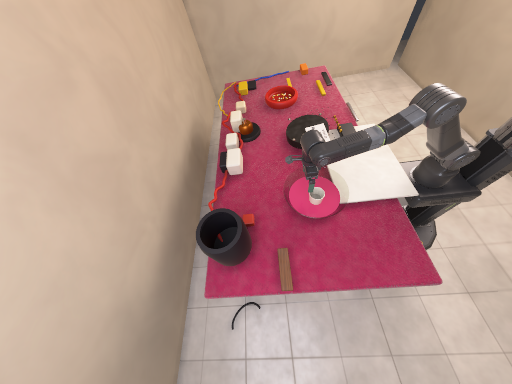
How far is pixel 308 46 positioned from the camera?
264.2cm

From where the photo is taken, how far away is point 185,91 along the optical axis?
1.98 meters

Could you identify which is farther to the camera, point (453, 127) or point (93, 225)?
point (93, 225)

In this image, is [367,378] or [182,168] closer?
[367,378]

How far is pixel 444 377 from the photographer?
1.11 meters

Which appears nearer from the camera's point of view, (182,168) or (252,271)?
(252,271)

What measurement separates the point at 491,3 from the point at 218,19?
9.099 feet

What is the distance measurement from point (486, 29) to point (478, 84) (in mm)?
475

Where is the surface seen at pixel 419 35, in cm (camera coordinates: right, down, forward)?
(220.6, -211.1, 248.2)

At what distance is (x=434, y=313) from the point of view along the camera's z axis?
1.27m

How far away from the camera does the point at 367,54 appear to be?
9.045 feet

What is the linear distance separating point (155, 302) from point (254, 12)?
3.24 meters

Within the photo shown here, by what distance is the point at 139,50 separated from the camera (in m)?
1.30

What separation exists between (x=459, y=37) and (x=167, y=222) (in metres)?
3.50

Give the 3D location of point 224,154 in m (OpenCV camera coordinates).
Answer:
(-0.204, -0.242, 1.189)

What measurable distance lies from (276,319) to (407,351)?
85.1 cm

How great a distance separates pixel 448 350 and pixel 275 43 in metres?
3.54

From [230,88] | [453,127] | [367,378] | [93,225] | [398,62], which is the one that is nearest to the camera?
[453,127]

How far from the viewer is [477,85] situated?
6.172 feet

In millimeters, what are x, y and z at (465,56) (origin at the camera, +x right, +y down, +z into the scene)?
(2231, -1443, 1959)

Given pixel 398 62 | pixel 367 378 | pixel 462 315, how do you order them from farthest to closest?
pixel 398 62, pixel 462 315, pixel 367 378

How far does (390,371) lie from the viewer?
115.3cm

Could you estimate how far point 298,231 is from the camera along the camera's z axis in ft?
3.04
